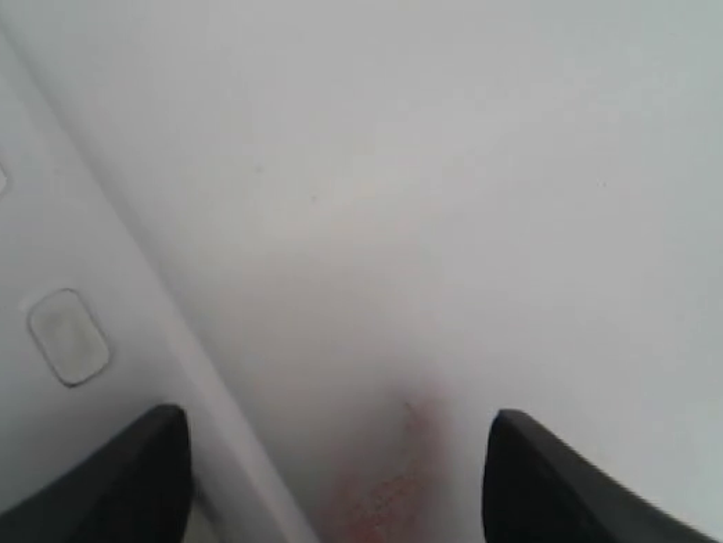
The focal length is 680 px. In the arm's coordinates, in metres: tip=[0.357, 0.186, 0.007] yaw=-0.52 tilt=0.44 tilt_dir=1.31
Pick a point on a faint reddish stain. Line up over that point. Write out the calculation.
Faint reddish stain: pixel (380, 514)
Where the gripper would land: (346, 473)
Error right in the picture ~ 0.007 m
Error up in the picture ~ -0.008 m
Picture right, in the arm's axes = (cos(yaw), sin(yaw)) = (cos(-0.52), sin(-0.52)) = (0.868, -0.497)
Picture up, in the arm's axes = (-sin(yaw), cos(yaw)) = (0.497, 0.868)
Move = error right * picture right + error up * picture up = 0.007 * (0.868, -0.497) + (-0.008) * (0.497, 0.868) = (0.002, -0.010) m
Goal = tip + move = (0.357, 0.186) + (0.002, -0.010) = (0.359, 0.176) m
Length of the move = sqrt(0.002**2 + (-0.010)**2) = 0.010 m
Lined up before moving (within 0.02 m)? 0.010 < 0.02, so yes
